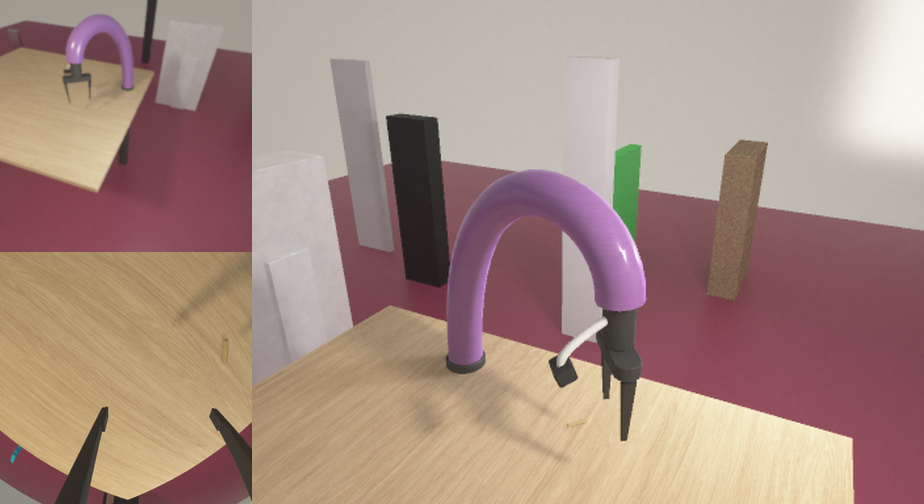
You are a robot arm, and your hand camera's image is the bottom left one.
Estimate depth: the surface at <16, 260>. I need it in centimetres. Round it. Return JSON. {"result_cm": 17}
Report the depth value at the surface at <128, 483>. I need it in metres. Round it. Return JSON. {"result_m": 0.39}
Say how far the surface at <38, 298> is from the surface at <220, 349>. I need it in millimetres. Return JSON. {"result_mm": 298}
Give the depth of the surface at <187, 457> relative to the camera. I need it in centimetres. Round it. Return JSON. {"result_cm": 33}
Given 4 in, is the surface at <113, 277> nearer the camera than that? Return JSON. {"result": false}
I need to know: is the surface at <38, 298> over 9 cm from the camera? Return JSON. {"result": true}
